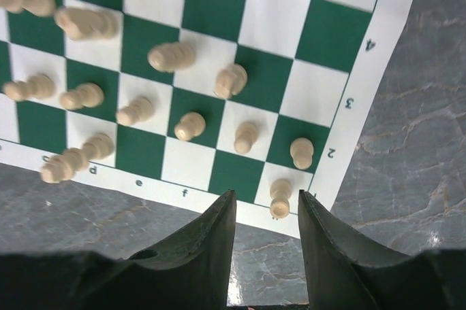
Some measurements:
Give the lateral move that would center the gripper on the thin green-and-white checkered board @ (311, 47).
Right by 2.8 centimeters
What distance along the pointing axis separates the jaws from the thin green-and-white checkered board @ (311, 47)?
9.1 centimeters
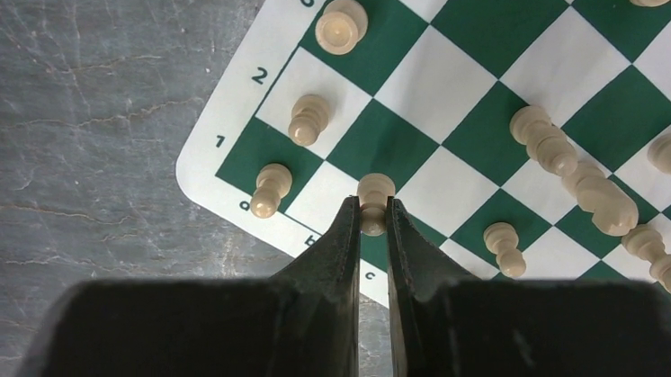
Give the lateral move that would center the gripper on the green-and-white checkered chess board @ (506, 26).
Right by 5.2 centimeters
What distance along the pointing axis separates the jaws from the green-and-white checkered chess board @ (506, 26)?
5.4 centimeters
